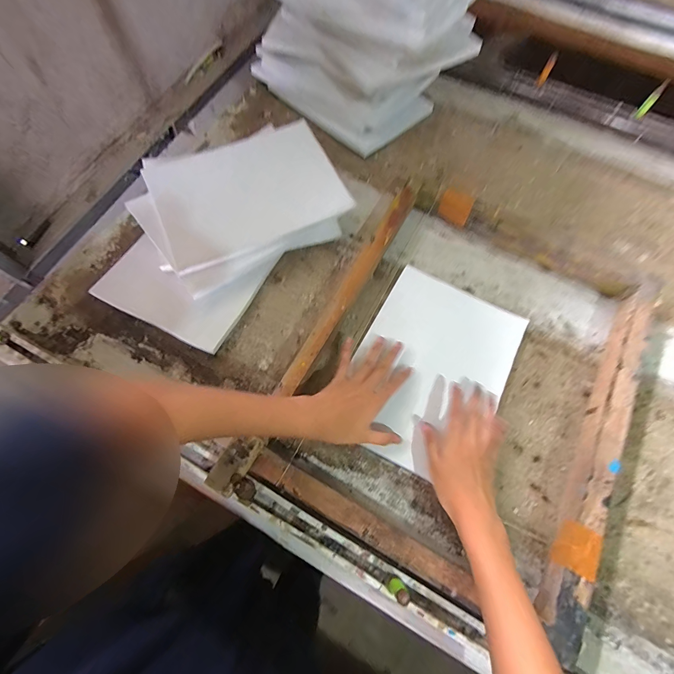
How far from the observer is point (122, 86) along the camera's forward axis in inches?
32.31

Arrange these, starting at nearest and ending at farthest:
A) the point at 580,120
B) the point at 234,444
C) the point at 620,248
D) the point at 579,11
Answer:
the point at 234,444
the point at 620,248
the point at 580,120
the point at 579,11

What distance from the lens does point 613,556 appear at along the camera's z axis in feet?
1.31

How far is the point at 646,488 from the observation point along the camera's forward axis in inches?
16.91

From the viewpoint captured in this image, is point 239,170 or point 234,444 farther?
point 239,170

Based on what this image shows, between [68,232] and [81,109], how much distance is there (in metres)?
0.28

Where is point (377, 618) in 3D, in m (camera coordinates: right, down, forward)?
(0.129, 0.901, 1.074)

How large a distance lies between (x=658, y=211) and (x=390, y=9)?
55.4 centimetres

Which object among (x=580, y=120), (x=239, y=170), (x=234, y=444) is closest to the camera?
(x=234, y=444)

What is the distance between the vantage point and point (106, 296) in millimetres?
485

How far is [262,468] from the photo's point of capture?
38.1cm

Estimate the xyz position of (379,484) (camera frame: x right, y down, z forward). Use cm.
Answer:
(5.4, 18.6, 42.3)

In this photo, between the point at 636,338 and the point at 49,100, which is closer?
the point at 636,338

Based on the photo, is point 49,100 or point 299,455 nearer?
point 299,455

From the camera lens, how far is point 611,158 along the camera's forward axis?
0.63 meters

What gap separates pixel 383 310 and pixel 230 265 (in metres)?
0.23

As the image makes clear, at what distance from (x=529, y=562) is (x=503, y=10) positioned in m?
1.15

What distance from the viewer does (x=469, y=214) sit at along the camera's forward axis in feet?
1.74

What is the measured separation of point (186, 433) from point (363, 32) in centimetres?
62.4

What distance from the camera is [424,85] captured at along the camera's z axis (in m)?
0.63

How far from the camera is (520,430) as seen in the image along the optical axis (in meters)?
0.45

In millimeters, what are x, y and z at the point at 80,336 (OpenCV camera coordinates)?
(-366, 0, 477)

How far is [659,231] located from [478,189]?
31.0 centimetres
